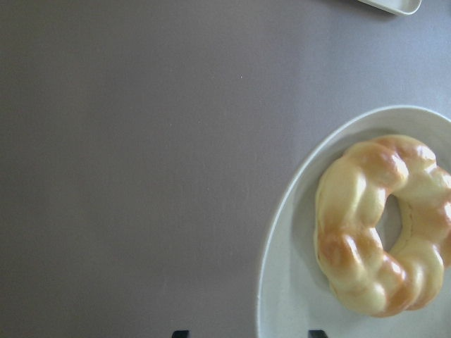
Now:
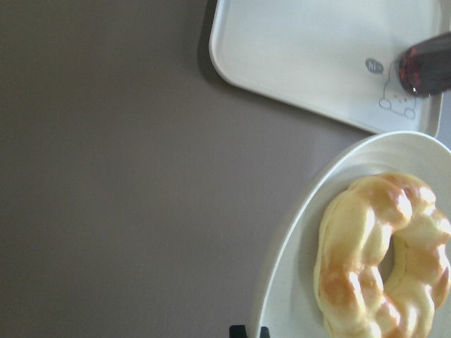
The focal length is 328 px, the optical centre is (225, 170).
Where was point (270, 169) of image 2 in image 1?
[278, 120]
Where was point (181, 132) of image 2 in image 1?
[181, 84]
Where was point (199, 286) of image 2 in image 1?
[217, 248]
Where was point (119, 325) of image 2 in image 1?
[138, 295]
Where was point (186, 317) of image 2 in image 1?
[207, 280]
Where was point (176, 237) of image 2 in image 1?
[188, 198]
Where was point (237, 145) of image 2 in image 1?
[241, 96]
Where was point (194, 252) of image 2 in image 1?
[208, 212]
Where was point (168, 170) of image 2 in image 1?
[171, 126]
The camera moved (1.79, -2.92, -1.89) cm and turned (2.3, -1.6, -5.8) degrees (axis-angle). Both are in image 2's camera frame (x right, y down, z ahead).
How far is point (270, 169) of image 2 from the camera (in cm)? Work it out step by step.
Match in image 1: (278, 120)
Lens distortion: small
Without the rotation = (278, 120) rotated by (-2.3, 1.6, 5.8) degrees = (291, 139)
Disparity in y = 139 - 169 = -30 px
Pixels from centre = 139 - 170 = -31 px
Depth = (focal length * move down - pixels from centre * move ahead) / disparity = (328 * (-2.92) - (-31) * (-1.89)) / (-30) = (-957.76 - 58.59) / (-30) = -1016.35 / (-30) = 33.9 cm
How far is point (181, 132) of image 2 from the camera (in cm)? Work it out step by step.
Match in image 1: (181, 84)
Lens distortion: small
Without the rotation = (181, 84) rotated by (-2.3, 1.6, 5.8) degrees = (199, 95)
Disparity in y = 95 - 132 = -37 px
Pixels from centre = 95 - 170 = -75 px
Depth = (focal length * move down - pixels from centre * move ahead) / disparity = (328 * (-2.92) - (-75) * (-1.89)) / (-37) = (-957.76 - 141.75) / (-37) = -1099.51 / (-37) = 29.7 cm
